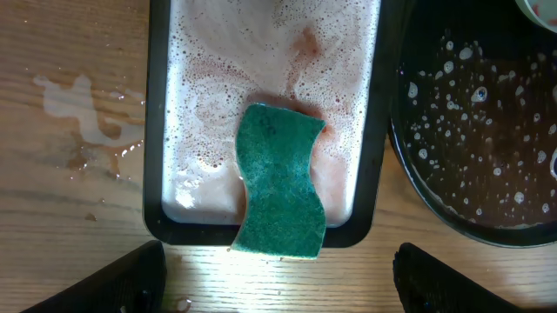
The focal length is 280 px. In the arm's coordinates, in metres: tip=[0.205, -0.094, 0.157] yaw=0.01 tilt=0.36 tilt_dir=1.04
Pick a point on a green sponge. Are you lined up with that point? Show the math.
Green sponge: at (280, 182)
Where the gripper would land: (247, 174)
Offset right in the picture ≈ 0.026 m
Offset up in the picture ≈ -0.005 m
Picture right, in the arm's axes = (cos(yaw), sin(yaw)) = (cos(0.01), sin(0.01)) = (1.000, 0.010)
Picture up, in the arm's axes = (-sin(yaw), cos(yaw)) = (-0.010, 1.000)
Move = offset right * picture right + offset up * picture up = 0.026 * (1.000, 0.010) + (-0.005) * (-0.010, 1.000) = (0.026, -0.005) m
Goal = tip + move = (0.205, -0.094) + (0.026, -0.005) = (0.231, -0.099) m
Distance to move = sqrt(0.026^2 + (-0.005)^2) = 0.026 m
Lined up (within 0.02 m)? 0.026 >= 0.02, so no
